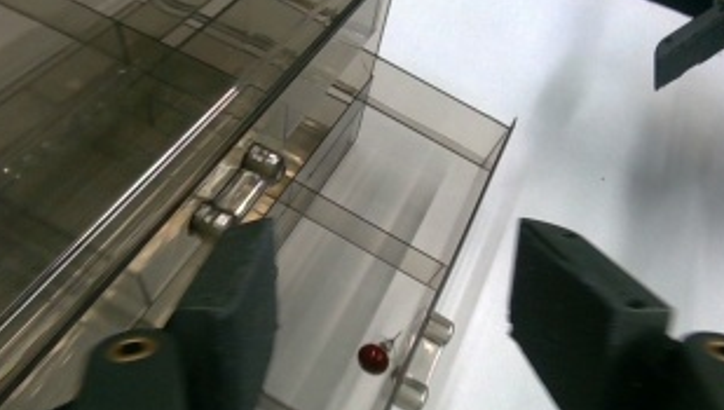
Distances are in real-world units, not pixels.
- distance point (556,186) to point (62,315): 26.1 cm
- small red bead position in the image: (371,359)
- point (652,235) or point (570,249) nearer camera: point (570,249)
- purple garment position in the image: no purple garment visible
